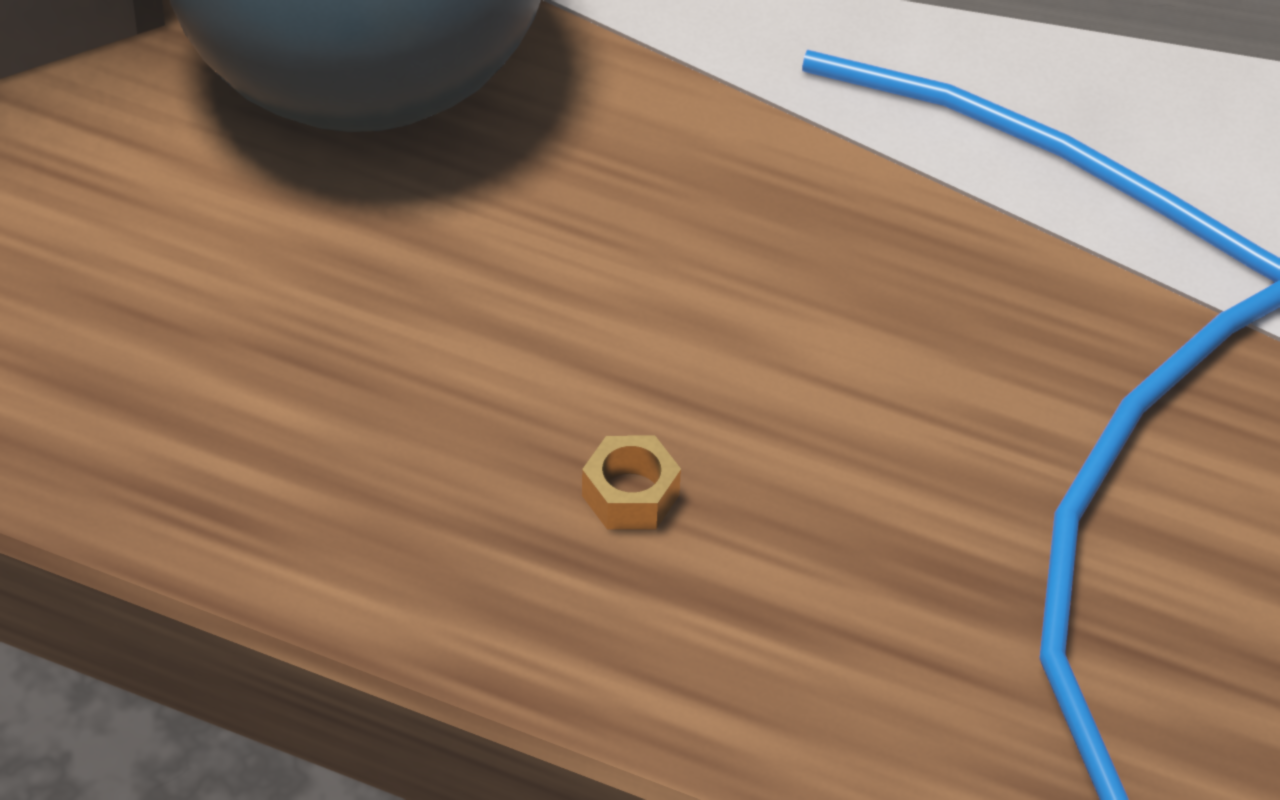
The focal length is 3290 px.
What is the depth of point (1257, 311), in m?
0.520
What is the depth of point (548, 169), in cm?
54.1
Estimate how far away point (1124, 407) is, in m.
0.506
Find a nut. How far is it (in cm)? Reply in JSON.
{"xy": [631, 461], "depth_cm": 49.9}
